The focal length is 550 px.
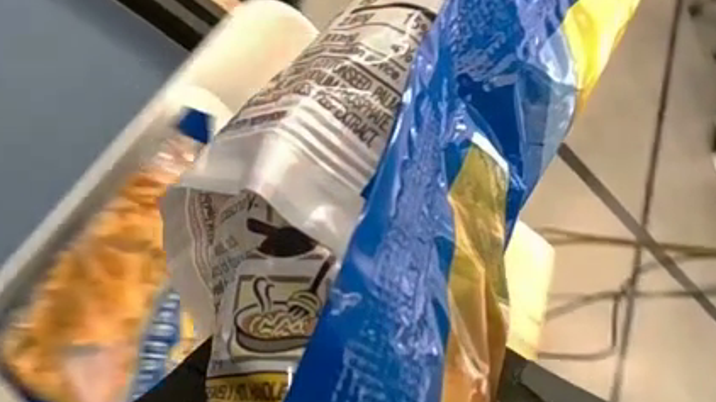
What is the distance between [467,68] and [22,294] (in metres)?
0.172

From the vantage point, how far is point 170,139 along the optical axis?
0.627 ft

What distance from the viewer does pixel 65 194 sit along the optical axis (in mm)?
229

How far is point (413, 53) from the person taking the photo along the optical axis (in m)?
0.085

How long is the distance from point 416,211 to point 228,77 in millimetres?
153

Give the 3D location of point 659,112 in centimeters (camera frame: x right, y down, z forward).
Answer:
(143.4, -41.9, 284.3)

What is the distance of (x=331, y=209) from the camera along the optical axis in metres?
0.073

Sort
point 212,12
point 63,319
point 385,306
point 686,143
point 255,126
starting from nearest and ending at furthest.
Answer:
1. point 385,306
2. point 255,126
3. point 63,319
4. point 212,12
5. point 686,143

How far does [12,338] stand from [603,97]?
2606 mm

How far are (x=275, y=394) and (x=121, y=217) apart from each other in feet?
0.518

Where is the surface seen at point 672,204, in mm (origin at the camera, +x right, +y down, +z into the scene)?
(1512, 21, 2852)

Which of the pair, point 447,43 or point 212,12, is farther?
point 212,12

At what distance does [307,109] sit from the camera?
8.0 cm

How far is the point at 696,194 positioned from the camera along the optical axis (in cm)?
305.4

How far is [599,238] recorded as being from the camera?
89.81 inches

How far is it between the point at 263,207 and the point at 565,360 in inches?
85.04

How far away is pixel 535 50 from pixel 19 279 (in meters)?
0.165

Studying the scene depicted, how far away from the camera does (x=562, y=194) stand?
2122 millimetres

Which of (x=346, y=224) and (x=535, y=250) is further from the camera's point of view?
(x=535, y=250)

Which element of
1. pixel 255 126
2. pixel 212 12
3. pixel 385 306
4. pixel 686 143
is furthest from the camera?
pixel 686 143

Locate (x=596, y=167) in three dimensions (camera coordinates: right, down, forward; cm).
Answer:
(96.1, -13.5, 237.8)

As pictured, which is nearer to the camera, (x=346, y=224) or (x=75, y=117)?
(x=346, y=224)

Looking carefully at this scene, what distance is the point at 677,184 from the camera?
290.6cm
